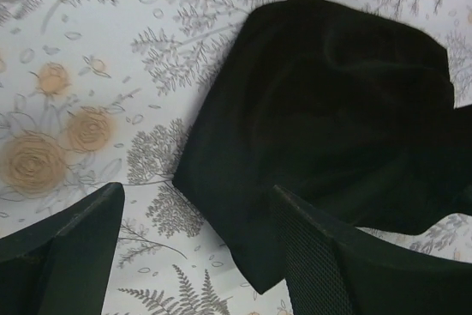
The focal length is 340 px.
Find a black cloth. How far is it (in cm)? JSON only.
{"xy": [328, 104], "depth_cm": 24.0}
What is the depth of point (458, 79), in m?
0.350
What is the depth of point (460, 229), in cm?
38.1
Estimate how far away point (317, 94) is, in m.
0.236
